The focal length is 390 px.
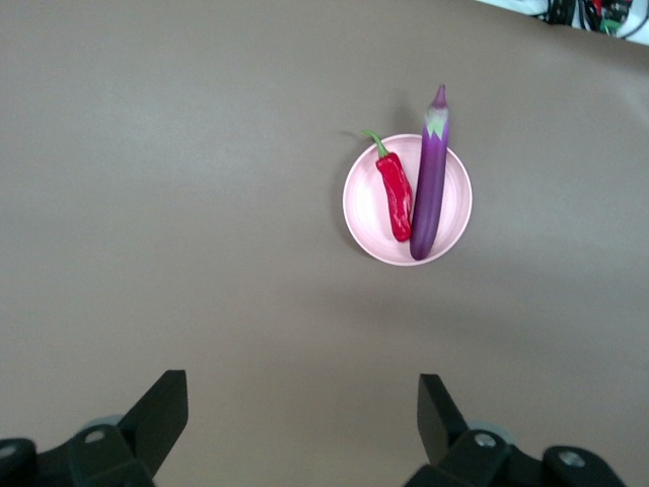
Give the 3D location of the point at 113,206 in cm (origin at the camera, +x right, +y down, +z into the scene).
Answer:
(-33.3, -6.4, 60.7)

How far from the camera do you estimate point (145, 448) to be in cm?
11.8

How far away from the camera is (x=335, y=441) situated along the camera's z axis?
67.2 centimetres

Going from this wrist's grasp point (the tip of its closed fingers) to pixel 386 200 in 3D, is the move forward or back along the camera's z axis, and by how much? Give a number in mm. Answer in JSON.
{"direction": "forward", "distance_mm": 449}

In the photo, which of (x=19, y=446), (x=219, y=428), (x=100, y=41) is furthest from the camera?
(x=219, y=428)

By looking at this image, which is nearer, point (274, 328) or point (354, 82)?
point (354, 82)

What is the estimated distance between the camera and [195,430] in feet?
2.17

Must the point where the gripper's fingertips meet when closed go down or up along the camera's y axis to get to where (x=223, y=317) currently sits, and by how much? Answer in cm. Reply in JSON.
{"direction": "down", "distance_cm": 5.0}

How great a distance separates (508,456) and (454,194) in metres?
0.55

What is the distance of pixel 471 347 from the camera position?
65.9 centimetres

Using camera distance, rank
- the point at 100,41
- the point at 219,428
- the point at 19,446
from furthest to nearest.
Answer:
the point at 219,428 > the point at 100,41 > the point at 19,446

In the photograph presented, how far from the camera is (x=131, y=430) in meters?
0.11

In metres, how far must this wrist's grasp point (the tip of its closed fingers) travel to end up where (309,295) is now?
0.47

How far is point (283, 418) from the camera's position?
0.66m

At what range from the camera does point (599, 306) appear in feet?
2.17

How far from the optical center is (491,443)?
10.2 centimetres

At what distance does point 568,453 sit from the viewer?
97mm

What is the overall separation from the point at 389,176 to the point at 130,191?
398 mm

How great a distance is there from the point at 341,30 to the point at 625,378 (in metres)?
0.75

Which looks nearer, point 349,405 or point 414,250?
point 414,250

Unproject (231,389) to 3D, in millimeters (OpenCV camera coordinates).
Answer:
(-160, 235, 653)

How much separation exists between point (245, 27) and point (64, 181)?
36.2cm

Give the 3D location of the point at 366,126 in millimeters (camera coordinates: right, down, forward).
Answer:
(60, -188, 607)

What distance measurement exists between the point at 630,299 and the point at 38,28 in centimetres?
102.5

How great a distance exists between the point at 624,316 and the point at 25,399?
1.01m

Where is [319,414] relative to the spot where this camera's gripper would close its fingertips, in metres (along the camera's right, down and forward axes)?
(-0.003, 0.220, 0.500)

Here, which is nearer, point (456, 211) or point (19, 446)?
point (19, 446)
